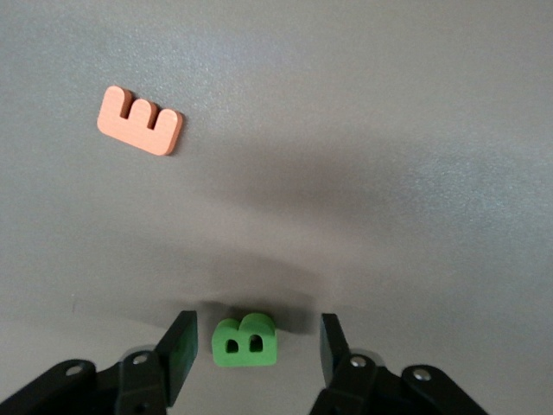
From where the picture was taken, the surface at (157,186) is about 6 inches away.
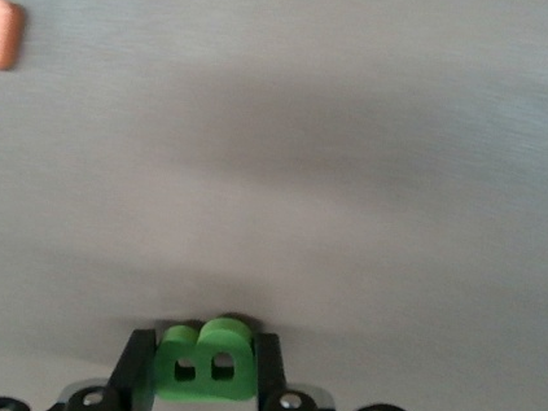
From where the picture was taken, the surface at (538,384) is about 7 inches away.
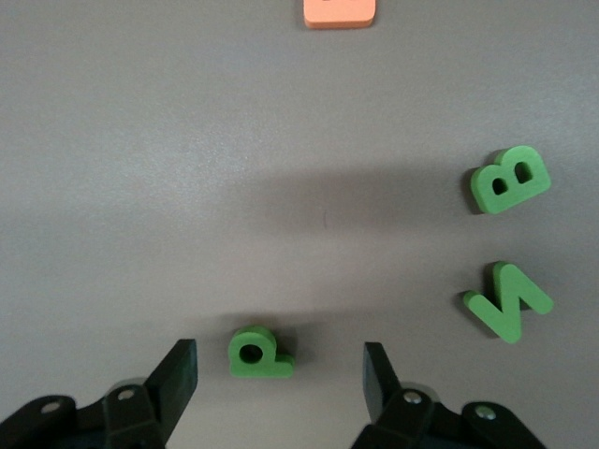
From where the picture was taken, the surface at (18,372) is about 8 inches away.
